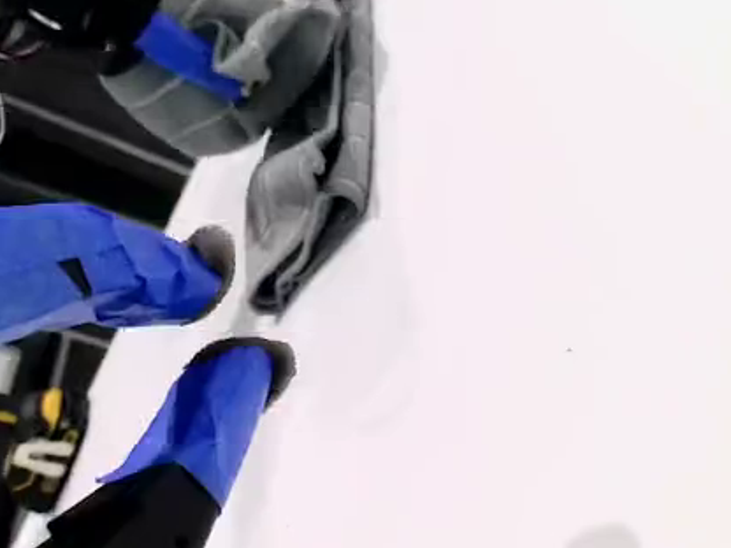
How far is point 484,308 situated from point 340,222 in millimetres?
132

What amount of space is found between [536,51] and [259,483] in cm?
19.7

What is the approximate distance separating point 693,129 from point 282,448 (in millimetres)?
199

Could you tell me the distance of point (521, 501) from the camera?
0.191 metres

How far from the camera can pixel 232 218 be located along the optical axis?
56.5 centimetres

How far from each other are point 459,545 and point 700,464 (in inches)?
2.81

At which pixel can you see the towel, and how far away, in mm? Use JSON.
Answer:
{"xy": [324, 171], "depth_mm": 367}

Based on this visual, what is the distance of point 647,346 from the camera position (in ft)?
0.571

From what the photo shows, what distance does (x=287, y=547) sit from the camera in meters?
0.287

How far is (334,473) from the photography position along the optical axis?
0.273 metres

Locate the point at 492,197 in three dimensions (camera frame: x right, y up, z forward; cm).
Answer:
(3.9, 2.4, 24.8)

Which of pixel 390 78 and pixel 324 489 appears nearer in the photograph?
pixel 324 489

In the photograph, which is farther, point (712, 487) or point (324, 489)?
point (324, 489)

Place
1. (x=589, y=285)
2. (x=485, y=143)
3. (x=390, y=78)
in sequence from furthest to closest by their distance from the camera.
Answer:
(x=390, y=78) > (x=485, y=143) > (x=589, y=285)

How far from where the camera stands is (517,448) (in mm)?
198

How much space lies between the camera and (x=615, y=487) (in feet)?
0.556

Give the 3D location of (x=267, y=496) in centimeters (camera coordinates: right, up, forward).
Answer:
(-3.9, -8.8, 31.3)

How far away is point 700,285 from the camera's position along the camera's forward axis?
168 millimetres
